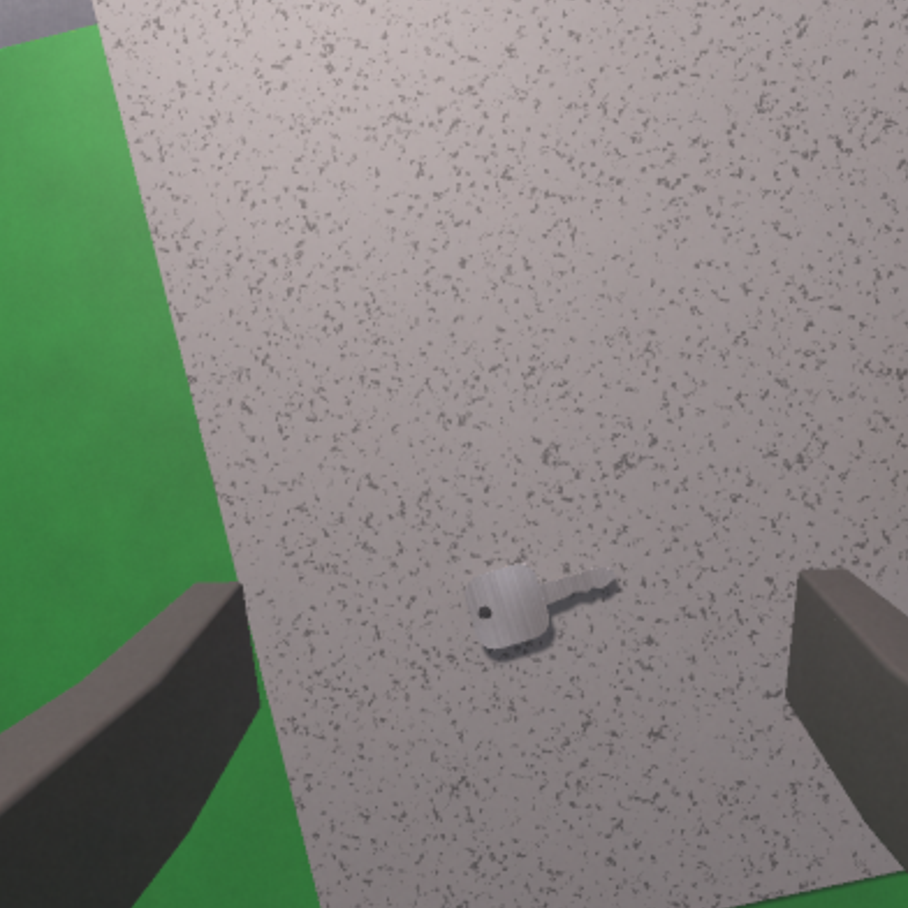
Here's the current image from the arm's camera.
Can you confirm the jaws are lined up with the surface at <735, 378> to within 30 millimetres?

nope

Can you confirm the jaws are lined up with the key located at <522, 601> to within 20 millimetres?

nope

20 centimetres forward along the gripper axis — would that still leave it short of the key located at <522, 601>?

nope

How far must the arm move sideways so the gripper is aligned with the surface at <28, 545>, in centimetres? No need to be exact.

left by 15 centimetres

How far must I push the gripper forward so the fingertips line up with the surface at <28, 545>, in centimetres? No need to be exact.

12 centimetres

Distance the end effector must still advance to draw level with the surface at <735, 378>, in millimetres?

116 millimetres

